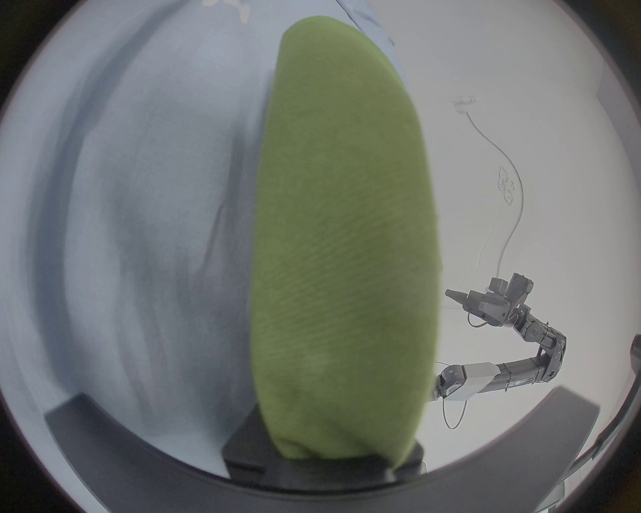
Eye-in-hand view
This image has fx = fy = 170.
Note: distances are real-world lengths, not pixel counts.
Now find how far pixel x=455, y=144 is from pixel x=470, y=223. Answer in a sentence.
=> The distance from pixel x=470, y=223 to pixel x=455, y=144 is 19.9 in.
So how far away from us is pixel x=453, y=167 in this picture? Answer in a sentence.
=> Pixel x=453, y=167 has a depth from the camera of 30.7 in.
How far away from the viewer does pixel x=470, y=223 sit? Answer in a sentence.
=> The camera sees pixel x=470, y=223 at a depth of 28.9 in.
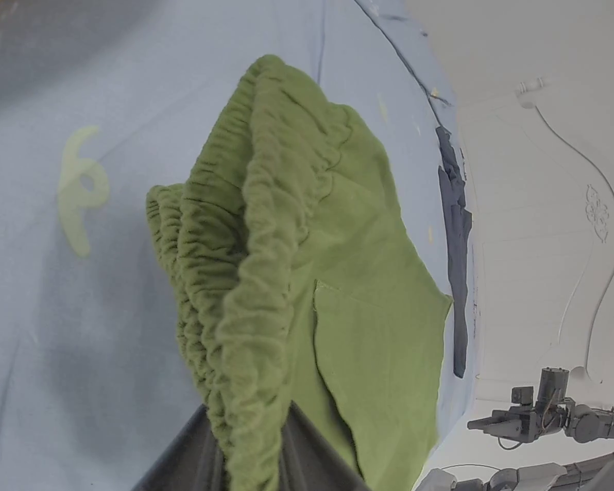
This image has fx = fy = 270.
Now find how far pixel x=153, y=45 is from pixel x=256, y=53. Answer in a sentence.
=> The distance from pixel x=256, y=53 to pixel x=153, y=45 is 3.3 in.
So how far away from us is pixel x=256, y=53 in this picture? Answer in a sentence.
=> Pixel x=256, y=53 has a depth from the camera of 6.7 in.
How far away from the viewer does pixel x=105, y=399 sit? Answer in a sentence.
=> The camera sees pixel x=105, y=399 at a depth of 2.9 in.
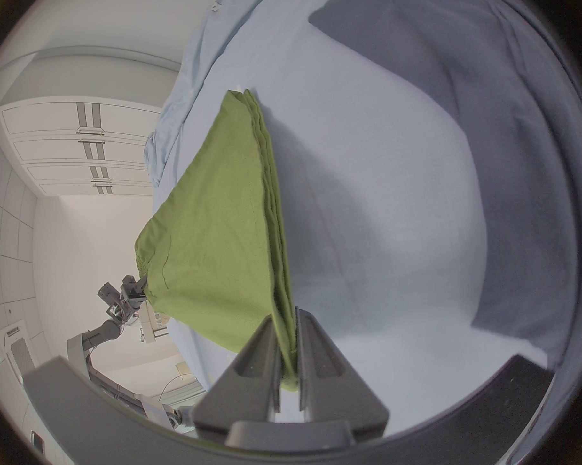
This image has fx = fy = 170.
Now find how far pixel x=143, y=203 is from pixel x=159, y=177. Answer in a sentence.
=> The distance from pixel x=159, y=177 to pixel x=143, y=203 is 79.6 in.
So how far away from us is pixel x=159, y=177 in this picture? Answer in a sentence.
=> Pixel x=159, y=177 has a depth from the camera of 25.8 in.
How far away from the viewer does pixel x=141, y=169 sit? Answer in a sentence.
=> The camera sees pixel x=141, y=169 at a depth of 48.8 in.
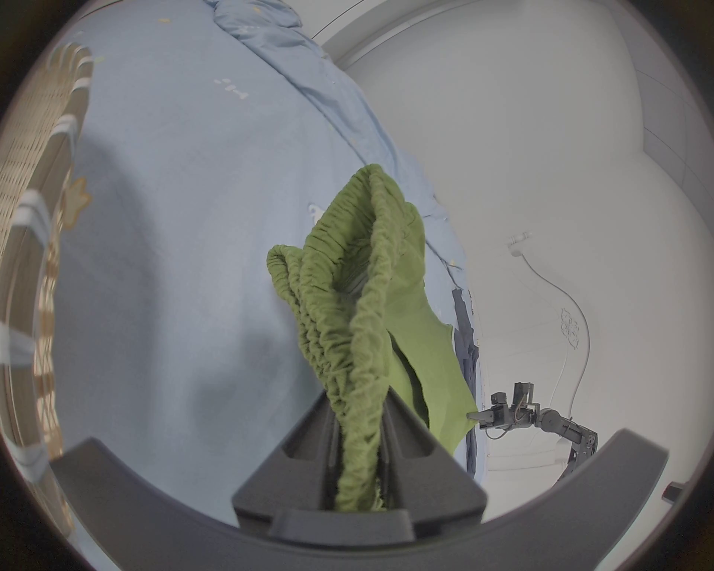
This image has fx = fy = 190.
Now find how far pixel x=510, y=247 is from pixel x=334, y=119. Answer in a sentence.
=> The distance from pixel x=334, y=119 to pixel x=510, y=247 is 53.8 in.
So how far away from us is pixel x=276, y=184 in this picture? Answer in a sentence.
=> Pixel x=276, y=184 has a depth from the camera of 6.8 in.
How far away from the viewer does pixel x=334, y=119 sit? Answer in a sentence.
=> The camera sees pixel x=334, y=119 at a depth of 13.0 in.
